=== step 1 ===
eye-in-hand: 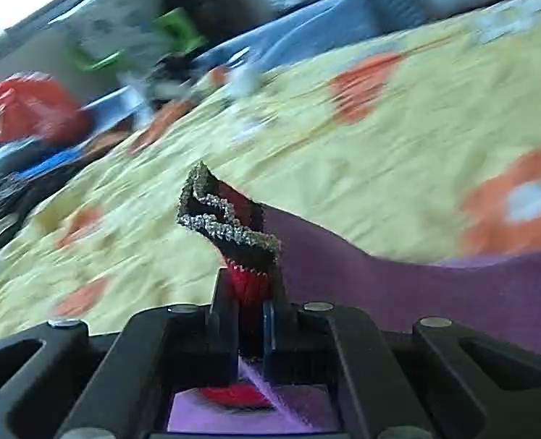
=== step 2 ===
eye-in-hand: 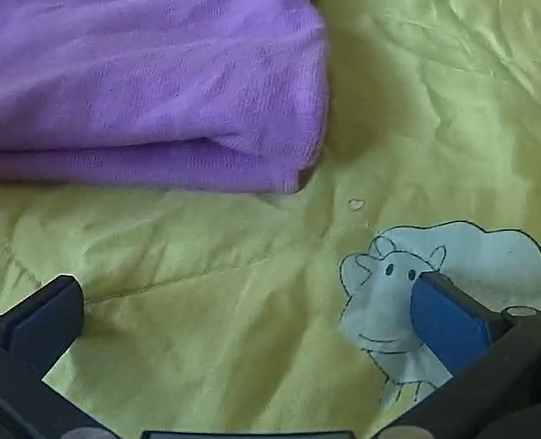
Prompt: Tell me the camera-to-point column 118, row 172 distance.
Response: Around 0.183 m

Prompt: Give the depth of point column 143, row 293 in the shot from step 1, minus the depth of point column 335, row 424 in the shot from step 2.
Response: 0.347 m

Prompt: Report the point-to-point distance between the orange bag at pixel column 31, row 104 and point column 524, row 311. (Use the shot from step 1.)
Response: Around 1.635 m

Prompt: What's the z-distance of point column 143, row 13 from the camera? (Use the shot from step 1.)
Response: Around 2.763 m

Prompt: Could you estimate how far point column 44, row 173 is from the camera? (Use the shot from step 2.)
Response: Around 0.184 m

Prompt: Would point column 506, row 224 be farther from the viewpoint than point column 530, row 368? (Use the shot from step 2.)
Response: Yep

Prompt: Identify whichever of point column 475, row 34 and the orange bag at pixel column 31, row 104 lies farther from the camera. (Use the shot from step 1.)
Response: The orange bag at pixel column 31, row 104

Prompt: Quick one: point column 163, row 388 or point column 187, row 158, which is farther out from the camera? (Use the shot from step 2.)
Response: Point column 187, row 158

